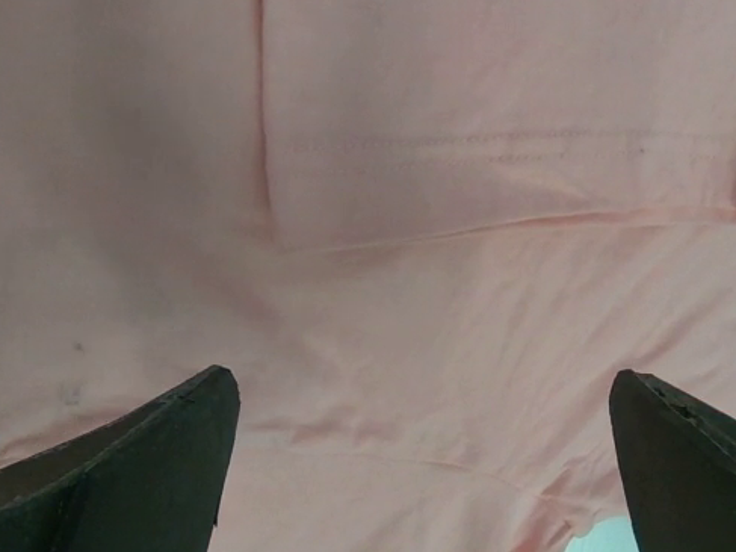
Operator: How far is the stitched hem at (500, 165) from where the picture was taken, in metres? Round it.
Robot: 0.20 metres.
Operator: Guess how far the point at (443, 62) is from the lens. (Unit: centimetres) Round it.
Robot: 18 centimetres.
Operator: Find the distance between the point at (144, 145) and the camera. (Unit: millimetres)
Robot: 166 millimetres.
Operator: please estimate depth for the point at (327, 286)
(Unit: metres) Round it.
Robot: 0.19 metres.
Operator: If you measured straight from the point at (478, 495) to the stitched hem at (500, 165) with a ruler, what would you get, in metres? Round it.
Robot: 0.13 metres.
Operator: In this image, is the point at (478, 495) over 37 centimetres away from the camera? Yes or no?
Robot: No.
